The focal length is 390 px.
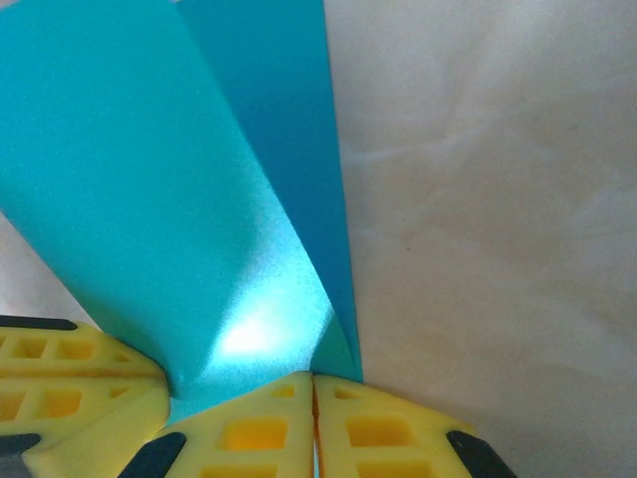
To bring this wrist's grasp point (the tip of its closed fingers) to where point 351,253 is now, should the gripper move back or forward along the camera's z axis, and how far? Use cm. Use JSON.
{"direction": "back", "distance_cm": 1.9}

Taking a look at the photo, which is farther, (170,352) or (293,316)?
(170,352)

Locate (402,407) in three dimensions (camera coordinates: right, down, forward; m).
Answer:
(0.015, 0.030, 0.072)

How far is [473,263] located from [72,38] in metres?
0.088

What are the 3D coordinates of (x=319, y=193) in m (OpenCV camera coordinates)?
(0.000, -0.009, 0.071)

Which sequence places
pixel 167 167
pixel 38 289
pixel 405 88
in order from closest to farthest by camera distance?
pixel 405 88 < pixel 167 167 < pixel 38 289

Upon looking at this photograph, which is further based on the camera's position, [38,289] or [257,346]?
[38,289]

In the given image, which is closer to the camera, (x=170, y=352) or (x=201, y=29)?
(x=201, y=29)

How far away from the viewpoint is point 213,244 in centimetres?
8.9

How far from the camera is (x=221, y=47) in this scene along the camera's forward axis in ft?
0.214

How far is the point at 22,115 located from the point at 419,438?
0.388 ft

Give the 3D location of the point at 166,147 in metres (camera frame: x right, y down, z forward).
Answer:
(-0.032, -0.020, 0.082)

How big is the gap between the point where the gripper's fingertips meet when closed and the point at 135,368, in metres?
0.065

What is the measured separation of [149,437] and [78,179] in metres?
0.080

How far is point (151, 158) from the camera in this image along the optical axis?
0.282ft

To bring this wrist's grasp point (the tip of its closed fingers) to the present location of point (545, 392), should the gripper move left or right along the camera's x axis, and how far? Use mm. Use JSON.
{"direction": "right", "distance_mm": 36}

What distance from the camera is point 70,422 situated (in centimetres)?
9.8

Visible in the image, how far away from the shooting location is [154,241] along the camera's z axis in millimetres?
99

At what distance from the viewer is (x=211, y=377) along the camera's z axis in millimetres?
112

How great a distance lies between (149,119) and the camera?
0.080m

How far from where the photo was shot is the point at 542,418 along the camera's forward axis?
0.065 meters

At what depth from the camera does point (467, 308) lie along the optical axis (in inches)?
2.58

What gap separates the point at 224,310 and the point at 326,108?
0.182ft

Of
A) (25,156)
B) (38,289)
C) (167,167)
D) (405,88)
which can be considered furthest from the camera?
(38,289)

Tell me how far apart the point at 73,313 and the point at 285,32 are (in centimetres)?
14.0

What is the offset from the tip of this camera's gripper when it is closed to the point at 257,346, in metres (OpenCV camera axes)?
(-0.016, -0.010, 0.002)
